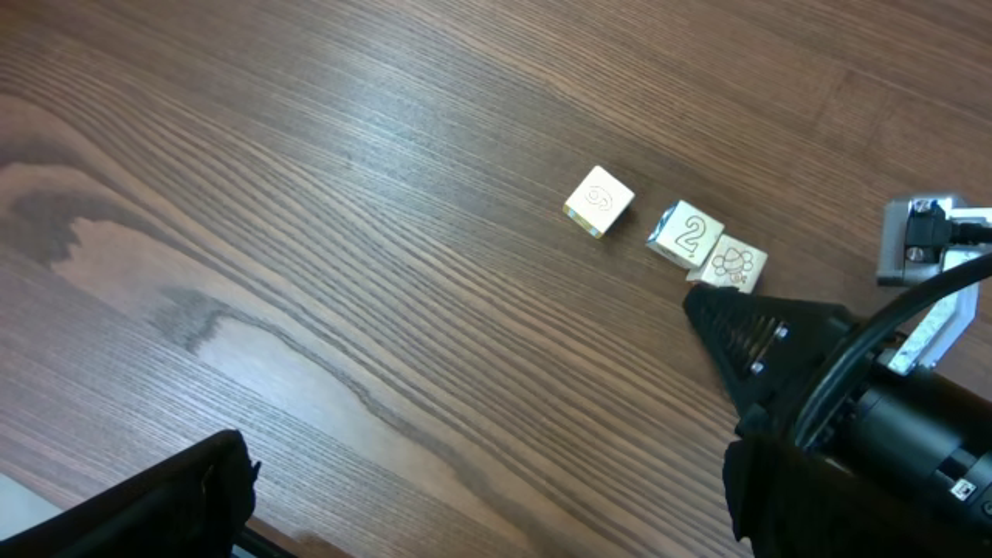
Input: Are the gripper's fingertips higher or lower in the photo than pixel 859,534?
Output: The gripper's fingertips are higher in the photo.
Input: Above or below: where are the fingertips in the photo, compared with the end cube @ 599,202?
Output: The fingertips appear below the end cube @ 599,202 in the photo.
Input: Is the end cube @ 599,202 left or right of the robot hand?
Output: To grasp the end cube @ 599,202, the jaws have to slide right.
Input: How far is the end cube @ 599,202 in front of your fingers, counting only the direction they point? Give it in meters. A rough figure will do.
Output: The forward offset of the end cube @ 599,202 from the gripper's fingertips along the tool axis is 0.22 m.
